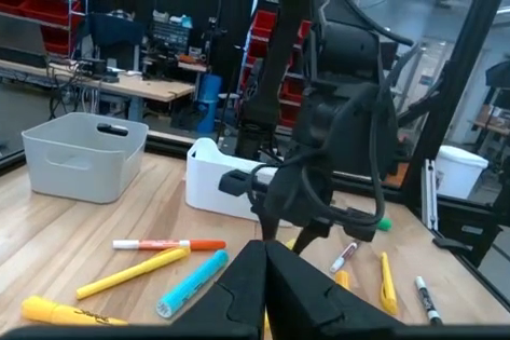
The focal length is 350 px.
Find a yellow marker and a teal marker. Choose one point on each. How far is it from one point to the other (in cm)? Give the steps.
Yellow marker: at (170, 255), depth ≈ 40.2 cm
Teal marker: at (175, 298), depth ≈ 32.9 cm
Difference in the image plane ≈ 3.4 cm
Depth difference = 40.2 - 32.9 = 7.3 cm
Straight-line distance = sqrt(difference in the image plane^2 + depth difference^2) = sqrt(3.4^2 + 7.3^2) = 8.1 cm
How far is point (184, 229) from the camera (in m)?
0.48
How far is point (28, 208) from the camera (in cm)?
45.6
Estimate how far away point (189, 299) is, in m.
0.35
